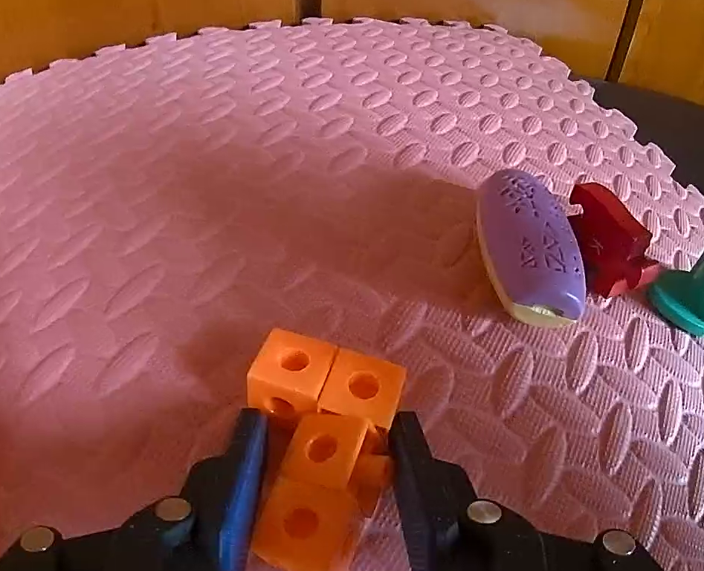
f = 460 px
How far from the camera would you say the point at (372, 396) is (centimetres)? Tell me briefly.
Close to 11.6cm.
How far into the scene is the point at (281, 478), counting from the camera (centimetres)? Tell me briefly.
Looks like 10.2cm.
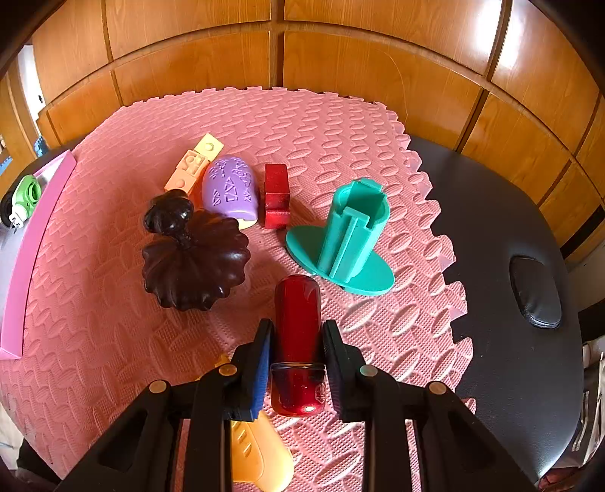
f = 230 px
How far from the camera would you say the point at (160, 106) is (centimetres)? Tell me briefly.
Close to 29.6cm.
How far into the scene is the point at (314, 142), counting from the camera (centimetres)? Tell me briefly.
Looks like 23.1cm.
